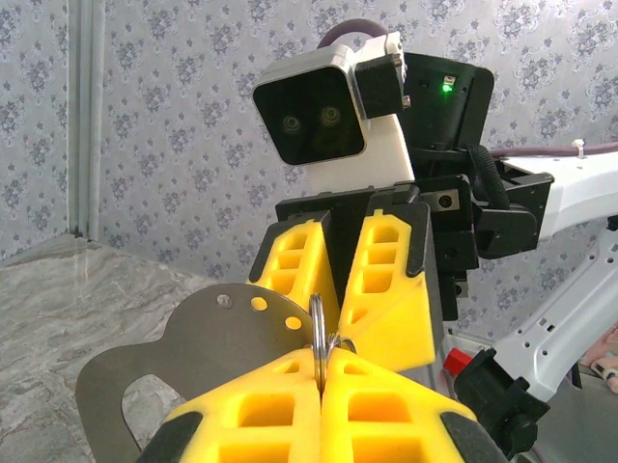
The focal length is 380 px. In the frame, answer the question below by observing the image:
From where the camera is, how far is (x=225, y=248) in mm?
795

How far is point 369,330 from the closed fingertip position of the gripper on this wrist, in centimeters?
2.7

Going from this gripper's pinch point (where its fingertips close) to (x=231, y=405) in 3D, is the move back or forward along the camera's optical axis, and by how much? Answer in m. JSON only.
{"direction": "back", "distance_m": 0.026}

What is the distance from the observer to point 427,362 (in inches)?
5.00

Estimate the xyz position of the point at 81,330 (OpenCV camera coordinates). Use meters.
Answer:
(-0.325, 0.138, 0.526)

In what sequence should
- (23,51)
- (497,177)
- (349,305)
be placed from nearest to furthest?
(349,305) < (497,177) < (23,51)

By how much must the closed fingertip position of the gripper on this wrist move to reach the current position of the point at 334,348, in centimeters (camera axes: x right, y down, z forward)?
(0.4, -0.8, -0.4)

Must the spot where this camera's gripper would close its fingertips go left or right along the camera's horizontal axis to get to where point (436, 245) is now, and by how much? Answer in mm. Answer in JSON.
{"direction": "right", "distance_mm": 57}

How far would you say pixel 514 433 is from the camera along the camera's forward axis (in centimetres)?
39.3

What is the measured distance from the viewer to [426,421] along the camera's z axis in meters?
0.061

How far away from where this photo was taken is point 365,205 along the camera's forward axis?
17.4 cm

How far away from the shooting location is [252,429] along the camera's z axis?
6.0 cm

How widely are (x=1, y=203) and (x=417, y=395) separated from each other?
780mm

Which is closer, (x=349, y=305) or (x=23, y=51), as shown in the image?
(x=349, y=305)

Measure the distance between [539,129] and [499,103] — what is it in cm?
8.1

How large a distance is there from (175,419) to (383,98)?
135 mm

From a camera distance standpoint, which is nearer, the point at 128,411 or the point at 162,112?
the point at 128,411

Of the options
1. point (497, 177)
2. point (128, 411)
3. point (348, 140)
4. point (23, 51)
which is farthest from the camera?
point (23, 51)

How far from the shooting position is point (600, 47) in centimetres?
58.2

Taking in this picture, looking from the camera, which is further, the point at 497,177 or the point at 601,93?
the point at 601,93

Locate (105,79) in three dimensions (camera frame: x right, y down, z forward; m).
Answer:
(-0.397, -0.292, 0.716)

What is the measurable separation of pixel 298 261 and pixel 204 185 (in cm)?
65.0

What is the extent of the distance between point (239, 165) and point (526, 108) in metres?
0.514

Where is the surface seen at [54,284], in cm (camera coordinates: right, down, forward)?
(-41.6, 8.4, 60.2)

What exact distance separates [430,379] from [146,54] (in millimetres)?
758

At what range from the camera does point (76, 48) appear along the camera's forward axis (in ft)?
2.229

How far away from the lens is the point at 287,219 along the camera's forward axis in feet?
0.609
